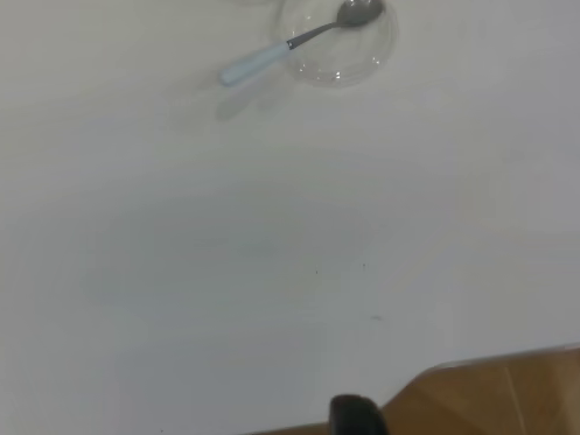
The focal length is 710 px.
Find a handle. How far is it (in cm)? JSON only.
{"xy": [258, 61], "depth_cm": 52.2}
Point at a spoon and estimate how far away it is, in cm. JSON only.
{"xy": [360, 11], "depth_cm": 53.0}
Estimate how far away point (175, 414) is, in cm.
44.9
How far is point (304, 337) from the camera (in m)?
0.459
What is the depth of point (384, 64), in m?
0.517
